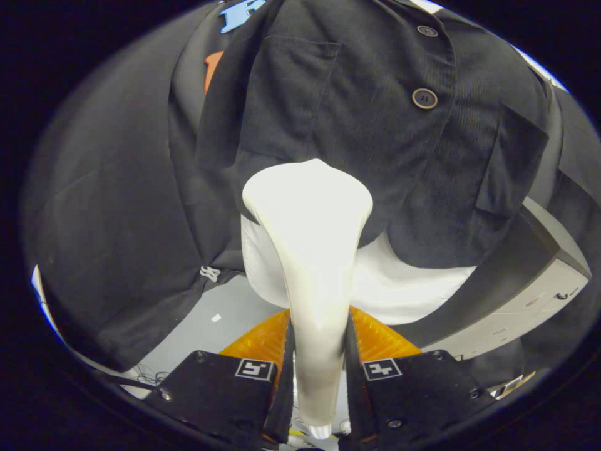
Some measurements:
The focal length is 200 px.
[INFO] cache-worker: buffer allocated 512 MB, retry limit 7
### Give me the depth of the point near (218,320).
About 35.4 inches from the camera.

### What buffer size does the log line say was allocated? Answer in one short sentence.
The allocated buffer was 512 MB.

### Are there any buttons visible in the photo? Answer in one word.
Yes

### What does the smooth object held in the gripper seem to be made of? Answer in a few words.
Glossy hard plastic

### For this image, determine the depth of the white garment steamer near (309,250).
I'd estimate 4.9 inches.

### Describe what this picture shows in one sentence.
A gripper holds a smooth white object with a broad, rounded top in front of a dark garment, with white material showing below the garment.

